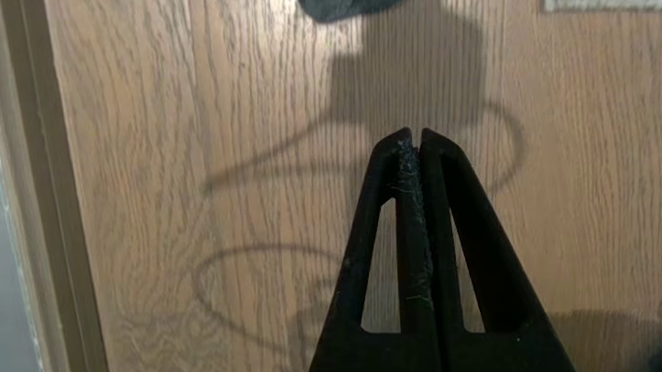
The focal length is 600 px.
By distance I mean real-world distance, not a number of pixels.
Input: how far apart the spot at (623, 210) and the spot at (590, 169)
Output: 51 millimeters
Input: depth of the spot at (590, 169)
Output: 509 millimeters
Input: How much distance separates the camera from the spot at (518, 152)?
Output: 509 millimeters
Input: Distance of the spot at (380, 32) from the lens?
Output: 485 millimeters
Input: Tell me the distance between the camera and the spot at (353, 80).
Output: 499 millimeters
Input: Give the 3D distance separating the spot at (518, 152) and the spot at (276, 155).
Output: 209 millimeters
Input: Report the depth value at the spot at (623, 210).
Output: 518 millimeters
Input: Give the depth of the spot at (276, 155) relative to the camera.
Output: 523 millimeters
